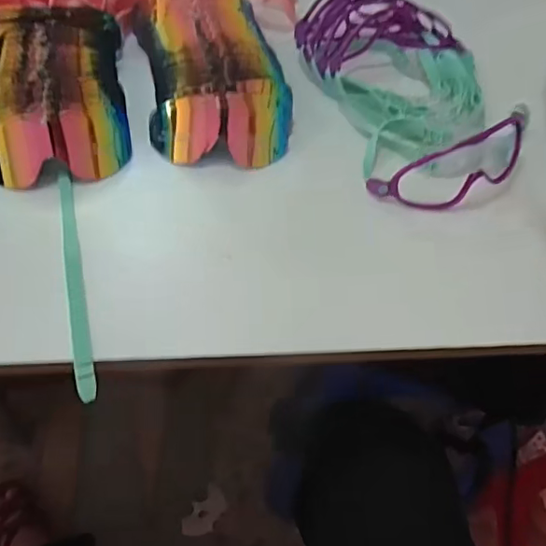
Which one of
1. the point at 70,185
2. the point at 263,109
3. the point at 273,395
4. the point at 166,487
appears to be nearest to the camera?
the point at 70,185

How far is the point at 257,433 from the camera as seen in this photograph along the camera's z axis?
1152 millimetres

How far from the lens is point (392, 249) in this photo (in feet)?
1.731

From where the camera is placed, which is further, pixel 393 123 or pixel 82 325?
pixel 393 123

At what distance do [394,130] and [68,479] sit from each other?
91.5 cm

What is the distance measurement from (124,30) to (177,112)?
0.633 ft

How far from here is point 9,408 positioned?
3.410 ft

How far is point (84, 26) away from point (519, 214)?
47.2 cm

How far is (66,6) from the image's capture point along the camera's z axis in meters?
0.573

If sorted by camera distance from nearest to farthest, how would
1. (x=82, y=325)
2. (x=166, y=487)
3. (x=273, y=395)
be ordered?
(x=82, y=325)
(x=166, y=487)
(x=273, y=395)

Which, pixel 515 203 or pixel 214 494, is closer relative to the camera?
pixel 515 203

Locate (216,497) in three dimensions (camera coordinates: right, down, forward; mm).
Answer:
(-109, 432, 1069)

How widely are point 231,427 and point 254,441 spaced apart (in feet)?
0.187

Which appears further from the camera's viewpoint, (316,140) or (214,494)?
(214,494)

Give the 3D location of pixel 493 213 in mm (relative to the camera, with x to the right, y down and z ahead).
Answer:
(196, -53, 492)

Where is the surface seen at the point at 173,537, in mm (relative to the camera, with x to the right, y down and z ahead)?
(-179, 475, 1000)

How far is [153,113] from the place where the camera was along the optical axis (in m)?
0.529

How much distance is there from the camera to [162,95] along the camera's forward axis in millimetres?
532

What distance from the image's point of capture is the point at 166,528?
1.006m

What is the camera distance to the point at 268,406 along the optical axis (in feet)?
3.860

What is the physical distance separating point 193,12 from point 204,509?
857mm

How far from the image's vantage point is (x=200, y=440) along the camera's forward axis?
1.125 meters

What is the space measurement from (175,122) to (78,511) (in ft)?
2.793
